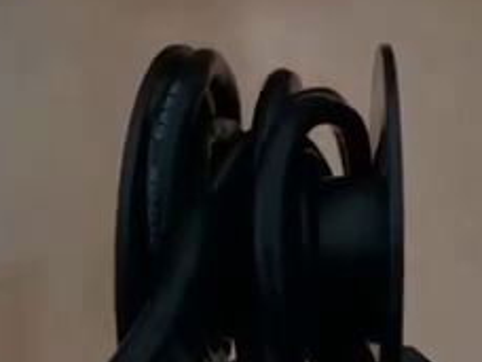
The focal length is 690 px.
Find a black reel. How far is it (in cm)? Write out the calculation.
Pixel: (299, 297)
Edges: (117, 258), (400, 258)
Span in the image = 400 - 117 = 283 px
Physical span: about 4.4 cm
Depth = focal length * physical span / span in the image = 690 * 4.4 / 283 = 10.7 cm
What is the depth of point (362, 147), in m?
0.127
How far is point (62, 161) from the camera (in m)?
0.252
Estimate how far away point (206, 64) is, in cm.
11.5
